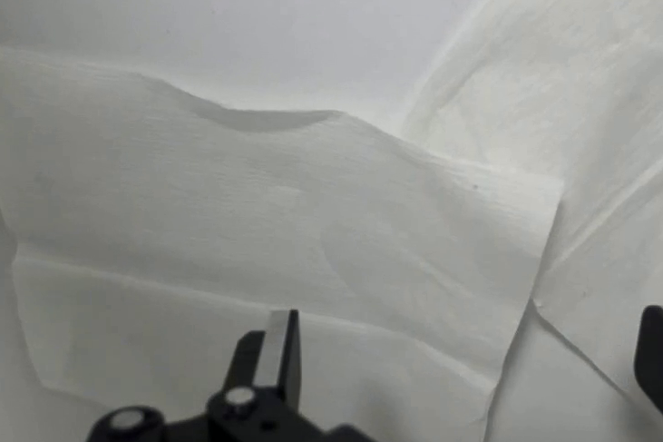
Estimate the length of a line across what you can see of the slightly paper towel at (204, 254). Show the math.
Physical size ≈ 20.0 cm
Edge pixels: (3, 212), (518, 320)
Apparent size = √((518 − 3)² + (320 − 212)²) = 526 px
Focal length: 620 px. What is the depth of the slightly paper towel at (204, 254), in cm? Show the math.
Distance from the camera = focal length × physical size / apparent size = 620 × 20.0 / 526 = 23.6 cm
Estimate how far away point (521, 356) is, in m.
0.228
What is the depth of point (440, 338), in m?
0.229
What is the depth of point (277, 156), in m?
0.208
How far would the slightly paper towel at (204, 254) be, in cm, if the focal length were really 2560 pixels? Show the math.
Distance from the camera = focal length × physical size / apparent size = 2560 × 20.0 / 526 = 97.3 cm
